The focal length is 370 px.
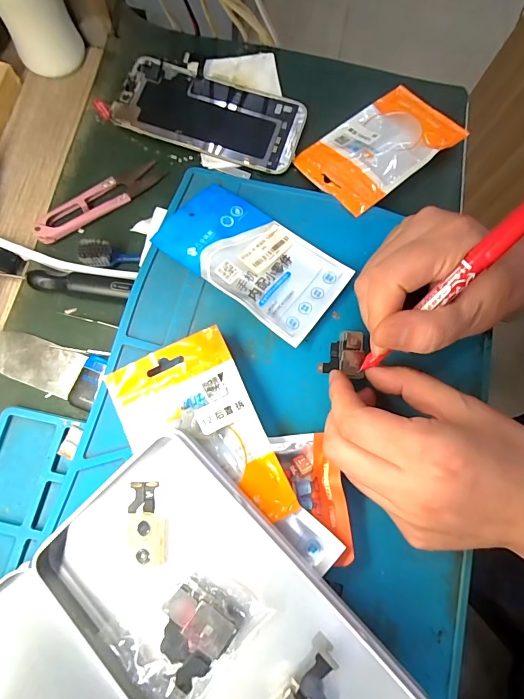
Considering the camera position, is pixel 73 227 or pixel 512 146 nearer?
pixel 73 227

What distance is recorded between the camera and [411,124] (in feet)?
0.989

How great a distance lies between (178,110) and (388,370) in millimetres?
259

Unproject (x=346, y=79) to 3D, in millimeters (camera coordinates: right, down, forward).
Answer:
(72, -230, 320)

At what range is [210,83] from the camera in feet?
0.992

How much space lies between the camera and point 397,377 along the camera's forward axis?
0.734ft

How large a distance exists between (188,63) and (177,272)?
0.635 feet

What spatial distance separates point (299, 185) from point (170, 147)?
0.345 ft

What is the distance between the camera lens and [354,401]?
0.677 ft

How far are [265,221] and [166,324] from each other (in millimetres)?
100

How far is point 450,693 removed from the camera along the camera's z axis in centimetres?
20.9

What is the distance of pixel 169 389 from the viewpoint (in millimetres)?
222

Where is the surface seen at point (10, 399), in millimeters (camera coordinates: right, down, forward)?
(-158, 31, 236)

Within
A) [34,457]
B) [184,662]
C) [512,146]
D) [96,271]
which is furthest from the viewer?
[512,146]

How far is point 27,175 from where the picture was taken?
11.03 inches

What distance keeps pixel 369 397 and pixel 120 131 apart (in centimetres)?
27.2

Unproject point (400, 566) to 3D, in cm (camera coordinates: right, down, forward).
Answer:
(8.2, 12.9, 22.3)

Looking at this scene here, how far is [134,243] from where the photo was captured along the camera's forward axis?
0.271m

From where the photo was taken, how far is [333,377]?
227 mm

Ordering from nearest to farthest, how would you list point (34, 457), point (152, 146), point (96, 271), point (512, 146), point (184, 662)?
point (184, 662) < point (34, 457) < point (96, 271) < point (152, 146) < point (512, 146)

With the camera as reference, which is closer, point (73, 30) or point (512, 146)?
point (73, 30)

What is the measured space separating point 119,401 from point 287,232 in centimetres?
15.8
